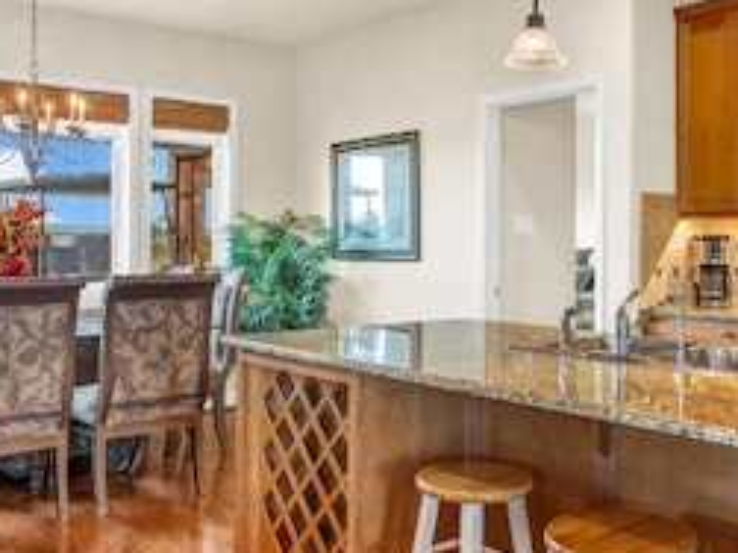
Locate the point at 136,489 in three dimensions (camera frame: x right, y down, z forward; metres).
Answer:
(-1.08, 0.99, 4.34)

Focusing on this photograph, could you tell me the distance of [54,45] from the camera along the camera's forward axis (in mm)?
5422

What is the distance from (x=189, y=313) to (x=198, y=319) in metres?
0.06

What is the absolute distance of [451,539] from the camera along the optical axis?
258 cm

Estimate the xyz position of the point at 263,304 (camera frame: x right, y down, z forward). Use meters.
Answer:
(-0.65, 0.17, 5.69)

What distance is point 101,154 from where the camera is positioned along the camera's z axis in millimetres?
5747

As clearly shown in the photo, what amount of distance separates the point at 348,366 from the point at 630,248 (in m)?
2.26

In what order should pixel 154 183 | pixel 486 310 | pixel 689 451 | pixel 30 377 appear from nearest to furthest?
pixel 689 451
pixel 30 377
pixel 486 310
pixel 154 183

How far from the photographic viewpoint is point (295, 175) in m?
6.48

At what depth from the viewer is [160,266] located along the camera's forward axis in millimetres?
5985

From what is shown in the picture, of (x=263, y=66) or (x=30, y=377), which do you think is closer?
(x=30, y=377)

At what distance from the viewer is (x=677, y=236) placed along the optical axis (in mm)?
4429

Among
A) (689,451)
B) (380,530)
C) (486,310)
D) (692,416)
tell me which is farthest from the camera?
(486,310)

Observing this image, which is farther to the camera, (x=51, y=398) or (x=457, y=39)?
(x=457, y=39)

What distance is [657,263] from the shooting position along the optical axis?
4.27 m

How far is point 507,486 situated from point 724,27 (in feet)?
9.62

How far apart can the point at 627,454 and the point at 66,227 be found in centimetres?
435

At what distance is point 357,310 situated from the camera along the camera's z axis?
19.5 feet

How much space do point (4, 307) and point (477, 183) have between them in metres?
2.50

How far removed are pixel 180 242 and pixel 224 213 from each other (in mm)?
356

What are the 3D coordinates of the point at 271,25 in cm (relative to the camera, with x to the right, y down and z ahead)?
(-62, -164, 575)

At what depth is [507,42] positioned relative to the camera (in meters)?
4.73
